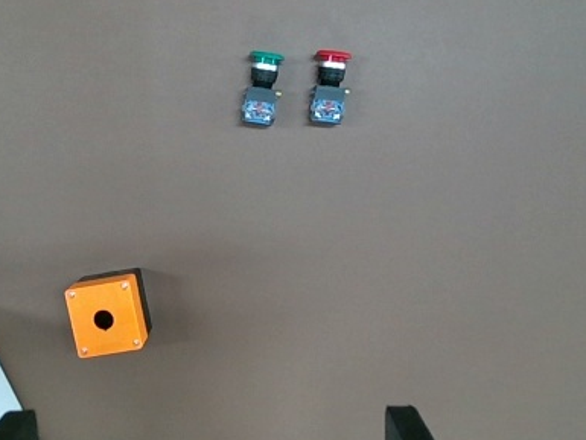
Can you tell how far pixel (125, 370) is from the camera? 70 centimetres
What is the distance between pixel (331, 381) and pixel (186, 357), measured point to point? 18 centimetres
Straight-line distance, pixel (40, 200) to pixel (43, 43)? 18 centimetres
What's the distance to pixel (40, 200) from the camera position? 67 centimetres
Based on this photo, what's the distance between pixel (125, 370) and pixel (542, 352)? 50 centimetres
